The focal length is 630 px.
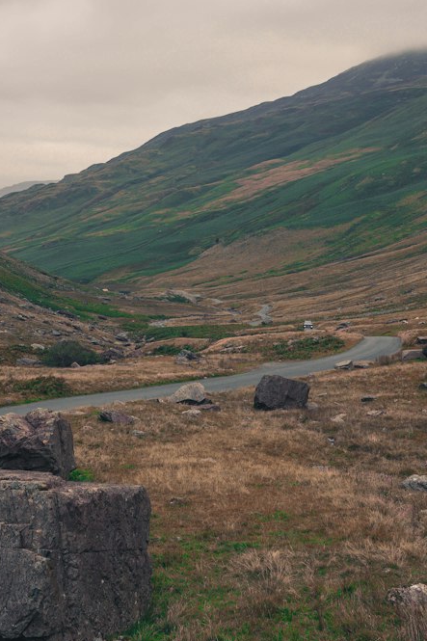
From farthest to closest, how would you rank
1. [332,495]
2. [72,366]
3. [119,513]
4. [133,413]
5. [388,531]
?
[72,366]
[133,413]
[332,495]
[388,531]
[119,513]

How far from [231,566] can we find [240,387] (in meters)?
45.6

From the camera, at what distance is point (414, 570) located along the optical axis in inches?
871

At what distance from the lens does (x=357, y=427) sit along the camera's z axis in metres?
45.4

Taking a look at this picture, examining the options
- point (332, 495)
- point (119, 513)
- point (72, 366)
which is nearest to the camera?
point (119, 513)

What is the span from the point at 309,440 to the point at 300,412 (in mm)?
9306

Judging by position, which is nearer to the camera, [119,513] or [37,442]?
[119,513]

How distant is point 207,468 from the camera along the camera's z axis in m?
35.1

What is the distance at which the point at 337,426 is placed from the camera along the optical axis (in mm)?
46485

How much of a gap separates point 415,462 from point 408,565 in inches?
566

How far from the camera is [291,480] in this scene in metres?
33.1

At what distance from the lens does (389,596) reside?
20113mm

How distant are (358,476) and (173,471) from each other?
918 cm

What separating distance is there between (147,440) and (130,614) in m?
22.2

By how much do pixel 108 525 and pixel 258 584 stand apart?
18.5 ft

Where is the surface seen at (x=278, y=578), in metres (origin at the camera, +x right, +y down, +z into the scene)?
(2.04, 7.55, 21.79)

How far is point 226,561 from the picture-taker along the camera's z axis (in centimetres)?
2374

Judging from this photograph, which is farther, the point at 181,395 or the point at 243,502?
the point at 181,395

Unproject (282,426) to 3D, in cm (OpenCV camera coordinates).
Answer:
(489, 676, 4639)

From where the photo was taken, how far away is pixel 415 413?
48038 millimetres

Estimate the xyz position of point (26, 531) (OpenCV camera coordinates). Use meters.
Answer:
(-4.59, 4.91, 17.39)

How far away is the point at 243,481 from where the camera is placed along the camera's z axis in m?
32.9

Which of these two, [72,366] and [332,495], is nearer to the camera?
[332,495]
